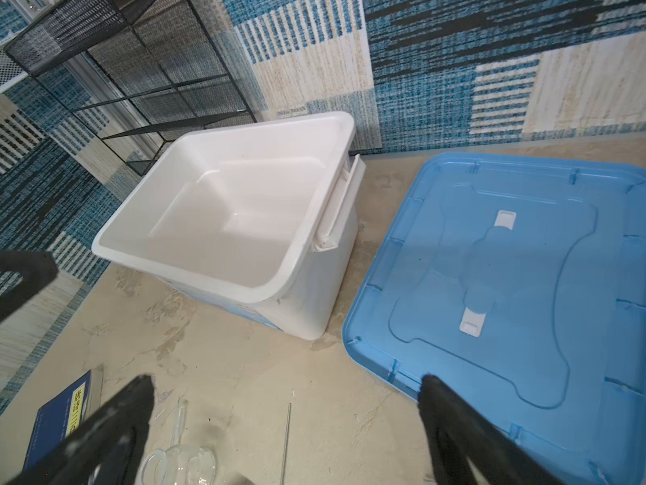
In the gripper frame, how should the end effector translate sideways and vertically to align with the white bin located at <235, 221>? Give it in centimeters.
The gripper should go 9.2 centimeters to the left and 12.0 centimeters down.
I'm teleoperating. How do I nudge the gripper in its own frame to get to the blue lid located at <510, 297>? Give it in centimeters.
The fingertips will meet the blue lid located at <510, 297> after a gripper-frame move of 24.5 centimeters to the right, 9.8 centimeters down and 17.4 centimeters forward.
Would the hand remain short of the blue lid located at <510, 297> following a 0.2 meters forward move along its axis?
No
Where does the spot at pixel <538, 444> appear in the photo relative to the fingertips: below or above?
The spot at pixel <538, 444> appears below the fingertips in the photo.
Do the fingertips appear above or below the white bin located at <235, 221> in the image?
The fingertips appear below the white bin located at <235, 221> in the image.
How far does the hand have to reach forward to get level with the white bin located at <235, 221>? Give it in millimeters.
Estimated 422 millimeters.
